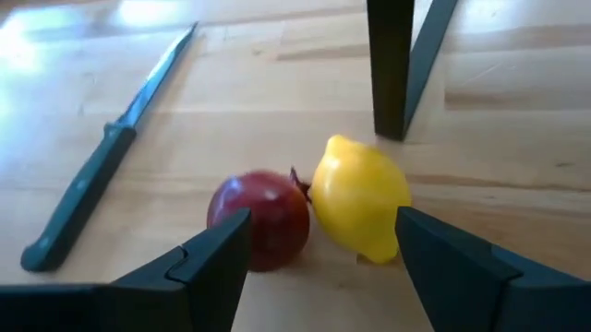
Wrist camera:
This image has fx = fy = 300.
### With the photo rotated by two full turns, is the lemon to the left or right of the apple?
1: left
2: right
2

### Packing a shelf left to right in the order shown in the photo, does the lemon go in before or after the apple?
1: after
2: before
1

